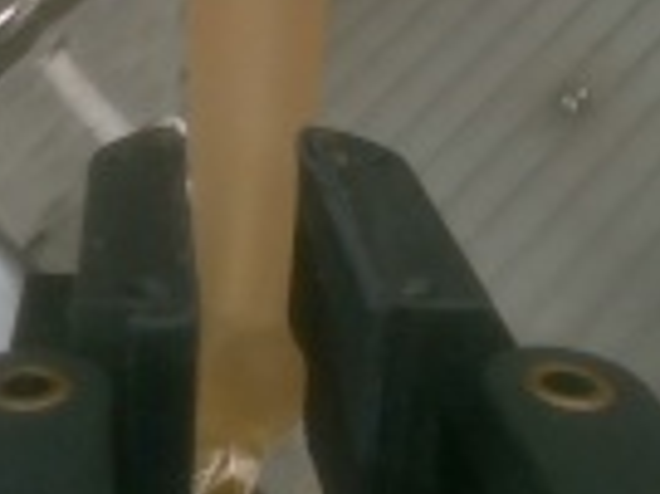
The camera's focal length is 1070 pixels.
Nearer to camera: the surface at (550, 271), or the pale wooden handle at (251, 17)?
I'd say the pale wooden handle at (251, 17).
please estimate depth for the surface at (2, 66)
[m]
Maybe 0.206m.
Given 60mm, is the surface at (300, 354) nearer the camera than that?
No
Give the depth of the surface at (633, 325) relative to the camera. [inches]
About 10.0in.
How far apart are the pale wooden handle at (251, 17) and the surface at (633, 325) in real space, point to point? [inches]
It's about 6.9in.
